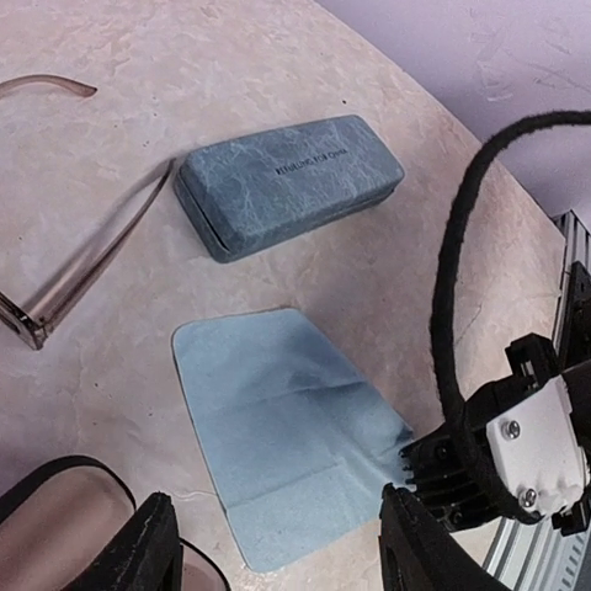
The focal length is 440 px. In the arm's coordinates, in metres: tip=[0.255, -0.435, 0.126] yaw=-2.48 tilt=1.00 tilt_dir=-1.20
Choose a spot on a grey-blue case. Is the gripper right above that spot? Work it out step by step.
Grey-blue case: at (253, 191)
Spot straight below the gripper: (182, 507)
Gap right in the image ≈ 0.021 m
Gap up in the image ≈ 0.164 m
Image right, in the arm's axes = (cos(yaw), sin(yaw)) = (cos(-2.48), sin(-2.48)) = (-0.789, -0.614)
Image up, in the arm's axes = (-sin(yaw), cos(yaw)) = (0.614, -0.789)
Move = gap right × image right + gap up × image up = 0.021 × (-0.789, -0.614) + 0.164 × (0.614, -0.789) = (0.084, -0.142) m
Goal = tip + move = (0.255, -0.435) + (0.084, -0.142) = (0.339, -0.577) m
Length of the move = √(0.084² + (-0.142)²) = 0.165 m
Lined up (within 0.02 m)? 0.165 ≥ 0.02, so no
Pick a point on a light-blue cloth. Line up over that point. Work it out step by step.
Light-blue cloth: at (302, 442)
Spot straight below the gripper: (182, 507)
Gap right in the image ≈ 0.065 m
Gap up in the image ≈ 0.036 m
Image right, in the arm's axes = (cos(yaw), sin(yaw)) = (cos(-2.48), sin(-2.48)) = (-0.789, -0.614)
Image up, in the arm's axes = (-sin(yaw), cos(yaw)) = (0.614, -0.789)
Move = gap right × image right + gap up × image up = 0.065 × (-0.789, -0.614) + 0.036 × (0.614, -0.789) = (-0.029, -0.068) m
Goal = tip + move = (0.255, -0.435) + (-0.029, -0.068) = (0.226, -0.503) m
Length of the move = √((-0.029)² + (-0.068)²) = 0.074 m
Lined up before the move (within 0.02 m)? 0.074 ≥ 0.02, so no
